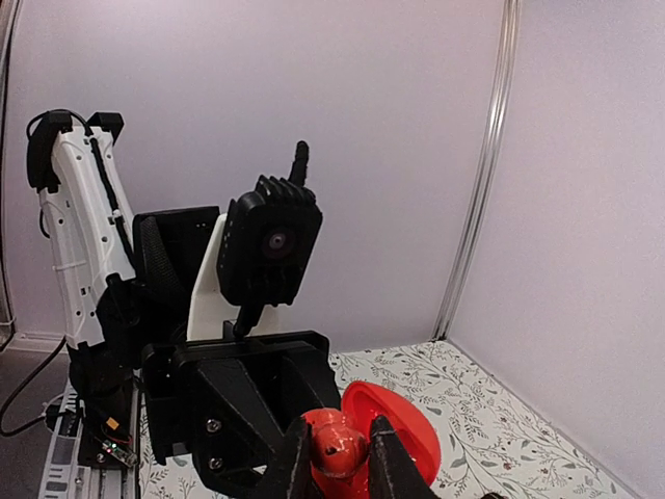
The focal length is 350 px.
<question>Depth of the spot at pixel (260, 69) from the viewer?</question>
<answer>Close to 21.7 inches.</answer>
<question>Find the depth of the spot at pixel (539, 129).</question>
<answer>26.1 inches or so.</answer>
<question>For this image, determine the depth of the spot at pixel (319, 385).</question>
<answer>I'd say 5.7 inches.</answer>
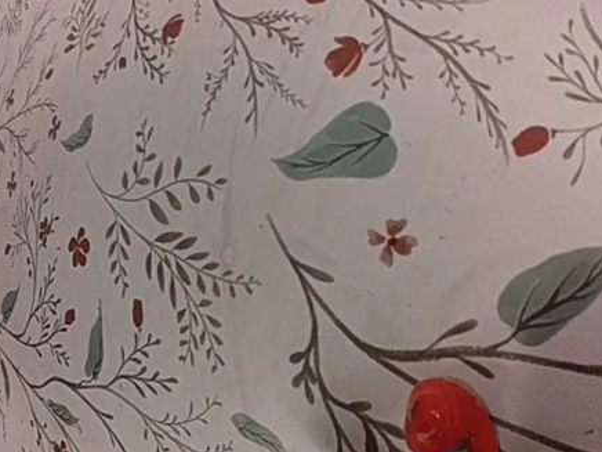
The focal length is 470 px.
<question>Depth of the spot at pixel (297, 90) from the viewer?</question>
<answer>Close to 4.9 inches.</answer>
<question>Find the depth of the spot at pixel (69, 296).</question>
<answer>7.0 inches or so.</answer>
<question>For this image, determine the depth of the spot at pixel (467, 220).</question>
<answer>I'd say 3.7 inches.</answer>
